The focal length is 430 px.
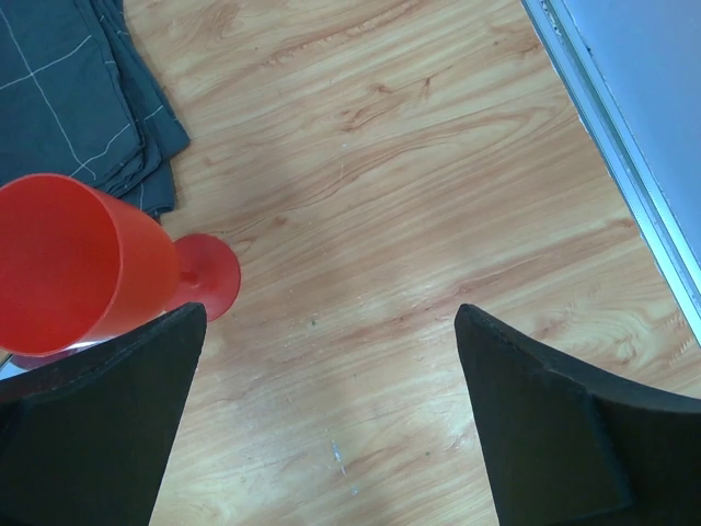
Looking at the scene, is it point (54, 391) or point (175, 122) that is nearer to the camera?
point (54, 391)

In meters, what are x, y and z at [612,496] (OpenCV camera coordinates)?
(0.042, 0.038, 0.067)

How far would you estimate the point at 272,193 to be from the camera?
0.36 m

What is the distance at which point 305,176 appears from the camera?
36.0 cm

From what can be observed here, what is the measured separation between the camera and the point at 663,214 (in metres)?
0.34

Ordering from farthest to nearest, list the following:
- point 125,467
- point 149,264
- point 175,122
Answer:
point 175,122, point 149,264, point 125,467

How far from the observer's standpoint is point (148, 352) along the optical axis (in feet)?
0.36

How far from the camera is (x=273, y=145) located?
1.197 ft

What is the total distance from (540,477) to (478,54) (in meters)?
0.36

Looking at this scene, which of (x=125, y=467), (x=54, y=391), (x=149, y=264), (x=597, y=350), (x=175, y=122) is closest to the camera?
(x=54, y=391)

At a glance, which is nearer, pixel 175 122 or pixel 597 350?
pixel 597 350

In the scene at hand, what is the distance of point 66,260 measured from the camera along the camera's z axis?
246 mm

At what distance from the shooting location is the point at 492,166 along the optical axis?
350mm

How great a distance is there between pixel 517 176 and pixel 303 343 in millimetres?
221

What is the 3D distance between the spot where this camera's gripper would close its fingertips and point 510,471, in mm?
73

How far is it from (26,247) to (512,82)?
364 mm

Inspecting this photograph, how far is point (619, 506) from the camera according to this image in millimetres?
67

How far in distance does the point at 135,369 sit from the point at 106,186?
0.30 m

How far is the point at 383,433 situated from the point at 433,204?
188mm

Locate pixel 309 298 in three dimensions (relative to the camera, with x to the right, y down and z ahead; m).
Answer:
(-0.031, 0.032, 0.350)

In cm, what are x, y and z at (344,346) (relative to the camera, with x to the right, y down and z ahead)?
(-0.2, 7.0, 34.4)

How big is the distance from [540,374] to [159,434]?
0.10m

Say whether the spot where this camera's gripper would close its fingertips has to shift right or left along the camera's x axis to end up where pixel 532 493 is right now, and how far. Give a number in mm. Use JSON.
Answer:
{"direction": "right", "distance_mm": 47}

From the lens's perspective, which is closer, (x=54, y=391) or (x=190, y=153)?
(x=54, y=391)

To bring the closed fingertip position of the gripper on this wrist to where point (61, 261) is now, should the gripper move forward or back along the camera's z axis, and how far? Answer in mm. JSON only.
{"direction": "forward", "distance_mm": 94}

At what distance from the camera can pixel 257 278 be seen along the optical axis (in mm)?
354

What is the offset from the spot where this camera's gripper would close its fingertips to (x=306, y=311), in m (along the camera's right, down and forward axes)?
(-0.027, 0.023, 0.200)
